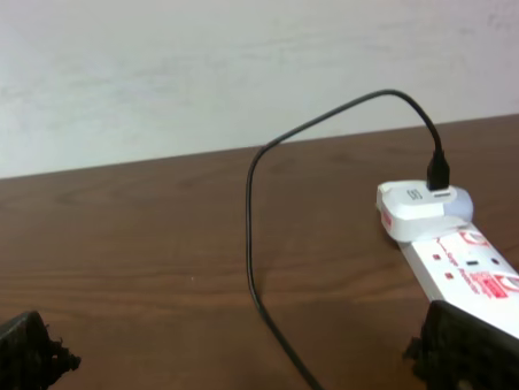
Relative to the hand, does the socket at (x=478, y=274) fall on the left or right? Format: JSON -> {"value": "right"}
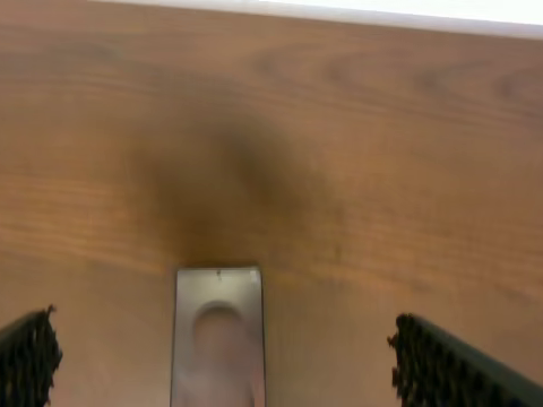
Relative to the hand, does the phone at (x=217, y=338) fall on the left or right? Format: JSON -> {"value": "left"}
